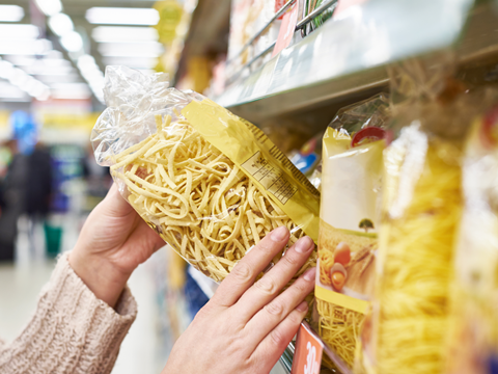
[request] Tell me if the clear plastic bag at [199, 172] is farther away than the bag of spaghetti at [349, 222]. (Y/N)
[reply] Y
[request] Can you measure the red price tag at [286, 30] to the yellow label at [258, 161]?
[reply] approximately 132 mm
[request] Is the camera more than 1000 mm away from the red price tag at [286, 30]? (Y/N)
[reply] N
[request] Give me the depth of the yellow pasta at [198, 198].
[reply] approximately 511 mm
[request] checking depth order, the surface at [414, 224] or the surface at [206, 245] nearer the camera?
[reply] the surface at [414, 224]
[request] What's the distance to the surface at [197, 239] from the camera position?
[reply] approximately 509 mm
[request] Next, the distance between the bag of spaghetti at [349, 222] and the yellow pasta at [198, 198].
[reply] approximately 151 mm
